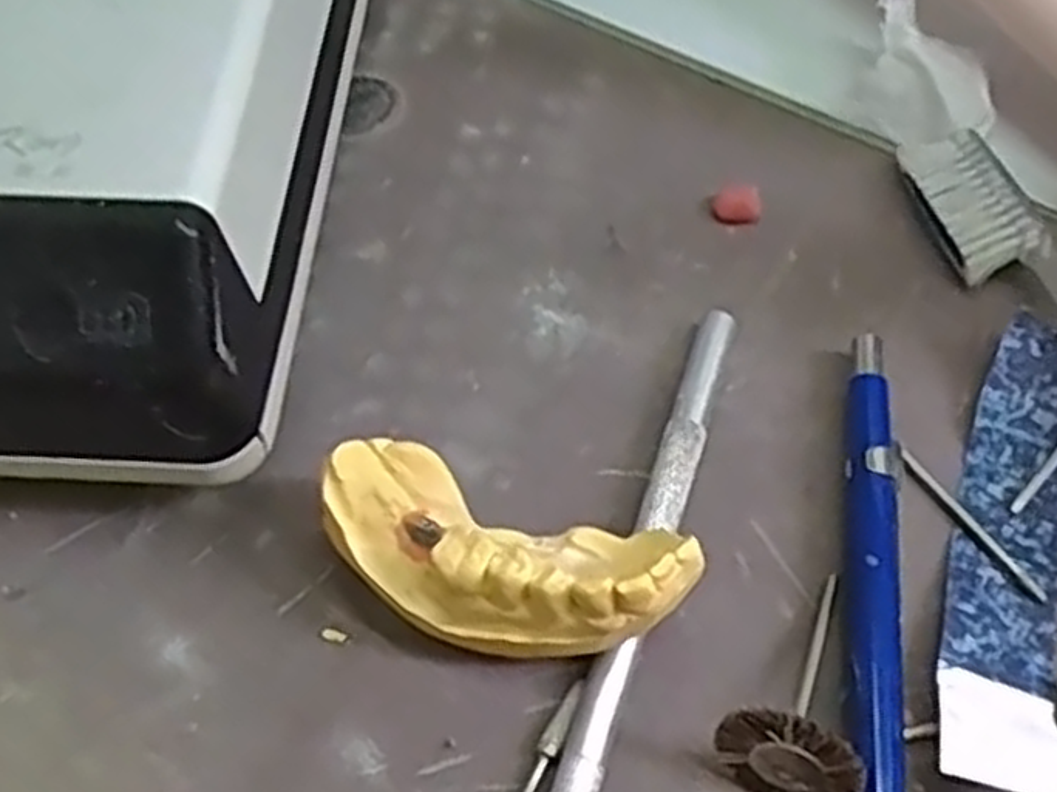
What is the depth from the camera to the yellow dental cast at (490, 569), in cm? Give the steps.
Opposite edges: (320, 479), (681, 603)
True span parallel to the image plane ≈ 6.8 cm
Span in the image = √((681 − 320)² + (603 − 479)²) = 382 px
Focal length ≈ 1120 px
Depth = focal length × true span / span in the image = 1120 × 6.8 / 382 = 19.9 cm
